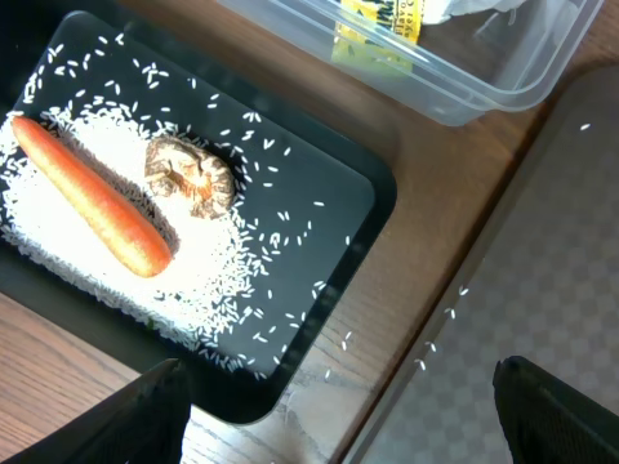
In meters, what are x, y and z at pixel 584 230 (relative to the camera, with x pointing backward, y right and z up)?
(-0.275, 0.191, 0.001)

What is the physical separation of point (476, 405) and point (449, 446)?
1.38 inches

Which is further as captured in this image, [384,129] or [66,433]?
[384,129]

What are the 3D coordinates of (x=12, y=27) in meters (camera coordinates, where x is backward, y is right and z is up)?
(-0.281, -0.189, 0.131)

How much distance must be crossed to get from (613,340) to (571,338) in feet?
0.096

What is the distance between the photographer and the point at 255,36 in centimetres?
29.2

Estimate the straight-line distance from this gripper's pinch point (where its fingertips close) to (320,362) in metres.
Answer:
0.209

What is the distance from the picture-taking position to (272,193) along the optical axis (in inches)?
11.48

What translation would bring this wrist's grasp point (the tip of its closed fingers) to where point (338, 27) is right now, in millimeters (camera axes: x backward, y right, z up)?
(-109, 8, 134)

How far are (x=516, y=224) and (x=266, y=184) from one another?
17.5 centimetres

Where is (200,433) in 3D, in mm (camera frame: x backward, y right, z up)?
(-306, -78, -145)

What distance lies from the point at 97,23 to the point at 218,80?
9.4 centimetres

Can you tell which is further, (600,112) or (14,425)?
(14,425)

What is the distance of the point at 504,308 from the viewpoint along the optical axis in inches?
11.05

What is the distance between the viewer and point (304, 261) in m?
0.291

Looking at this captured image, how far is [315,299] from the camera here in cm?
29.1

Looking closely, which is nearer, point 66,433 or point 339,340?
point 66,433

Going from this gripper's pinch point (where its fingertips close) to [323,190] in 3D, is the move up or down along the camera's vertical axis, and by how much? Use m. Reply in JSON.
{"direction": "up", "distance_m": 0.063}

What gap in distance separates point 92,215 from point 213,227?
7.4 centimetres

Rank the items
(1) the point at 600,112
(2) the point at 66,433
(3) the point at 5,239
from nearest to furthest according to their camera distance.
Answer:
(2) the point at 66,433
(1) the point at 600,112
(3) the point at 5,239

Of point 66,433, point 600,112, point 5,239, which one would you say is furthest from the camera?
point 5,239

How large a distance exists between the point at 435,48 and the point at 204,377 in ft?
0.904

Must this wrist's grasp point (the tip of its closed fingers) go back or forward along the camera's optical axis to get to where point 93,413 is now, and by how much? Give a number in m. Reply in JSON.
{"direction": "back", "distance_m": 0.024}

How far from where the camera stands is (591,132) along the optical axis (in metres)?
0.273

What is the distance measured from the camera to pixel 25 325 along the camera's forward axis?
1.037 feet

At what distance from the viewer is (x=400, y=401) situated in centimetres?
28.9

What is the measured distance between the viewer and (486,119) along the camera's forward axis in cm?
28.1
